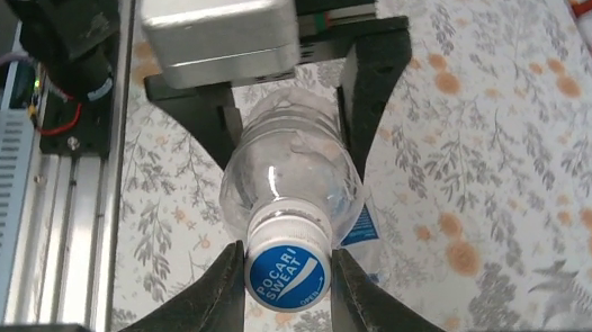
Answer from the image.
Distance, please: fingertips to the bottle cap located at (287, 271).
0.012 m.

